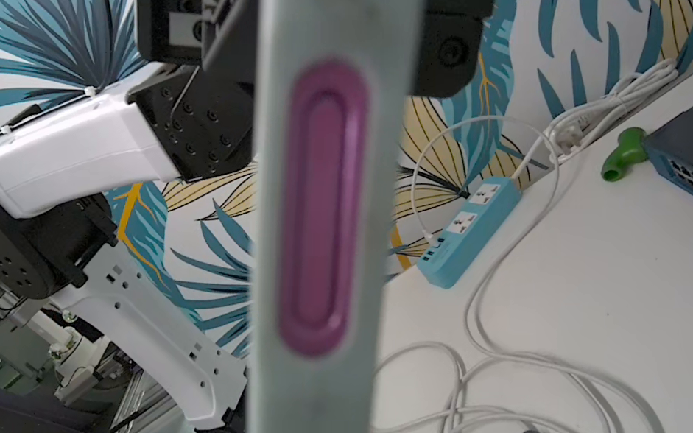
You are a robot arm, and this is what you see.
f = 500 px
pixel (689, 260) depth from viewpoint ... 47.0 centimetres
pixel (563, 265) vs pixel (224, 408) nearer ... pixel (224, 408)
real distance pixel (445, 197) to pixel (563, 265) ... 25.0 centimetres
